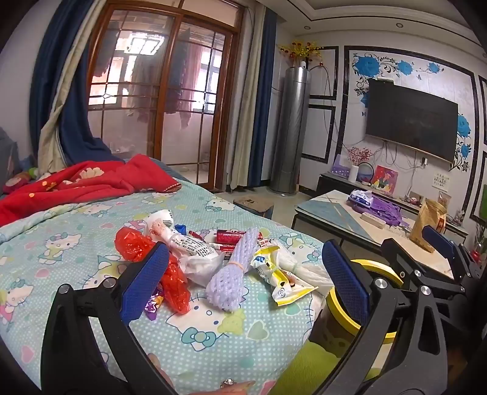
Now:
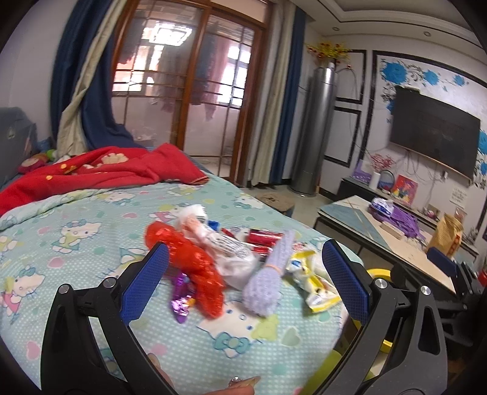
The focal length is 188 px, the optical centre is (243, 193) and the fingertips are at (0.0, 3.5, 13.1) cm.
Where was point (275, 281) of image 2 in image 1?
[237, 276]
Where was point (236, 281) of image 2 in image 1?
[200, 279]
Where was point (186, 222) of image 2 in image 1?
[153, 227]
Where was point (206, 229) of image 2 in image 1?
[171, 232]
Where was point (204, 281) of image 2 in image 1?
[168, 279]
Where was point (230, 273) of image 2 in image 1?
[193, 270]
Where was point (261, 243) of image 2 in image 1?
[228, 243]
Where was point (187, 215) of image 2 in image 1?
[154, 220]
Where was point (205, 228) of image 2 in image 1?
[171, 231]
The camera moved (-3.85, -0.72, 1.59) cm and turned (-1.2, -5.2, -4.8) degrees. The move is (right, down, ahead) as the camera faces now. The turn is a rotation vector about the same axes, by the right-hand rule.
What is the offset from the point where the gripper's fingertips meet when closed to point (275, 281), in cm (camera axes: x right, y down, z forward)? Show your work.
In image 1: (237, 276)
Lens distortion: too large to triangulate
Estimated depth ~ 22.0 cm
Right of the camera ~ 4.1 cm
Down from the camera ~ 11.2 cm
From the fingertips = (right, down, depth) - fingertips = (4.1, 11.2, 22.0) - (0.0, 3.5, 13.1) = (4.1, 7.7, 8.9) cm
Between the fingers? no
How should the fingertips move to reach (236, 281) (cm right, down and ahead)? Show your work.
In image 1: (200, 279)
Lens distortion: too large to triangulate
Estimated depth ~ 23.5 cm
Right of the camera ~ -0.9 cm
Down from the camera ~ 12.0 cm
From the fingertips = (right, down, depth) - fingertips = (-0.9, 12.0, 23.5) - (0.0, 3.5, 13.1) = (-0.9, 8.5, 10.4) cm
Between the fingers? no
